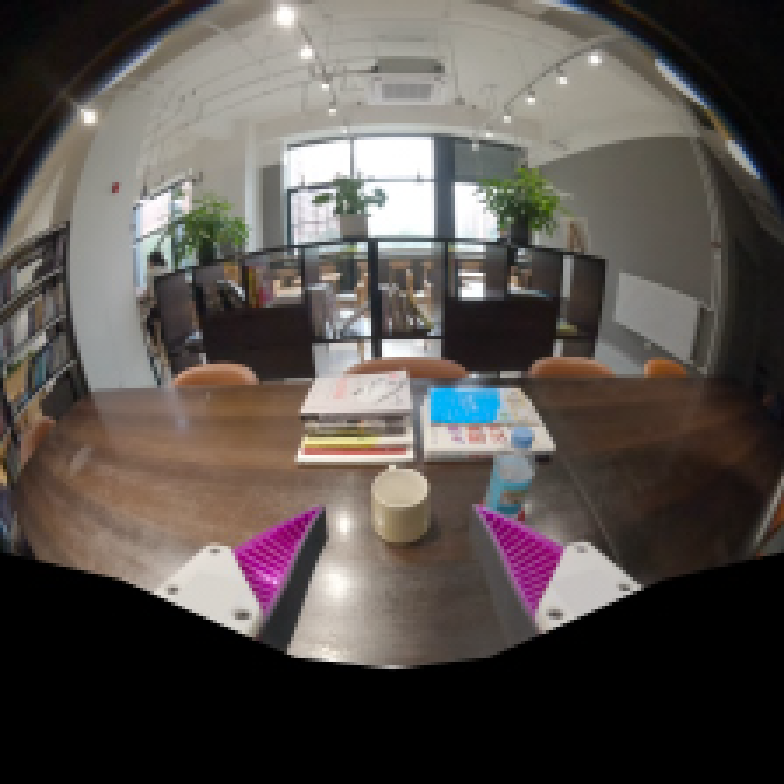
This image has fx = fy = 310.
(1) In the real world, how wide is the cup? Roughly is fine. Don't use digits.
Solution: Eight centimetres.
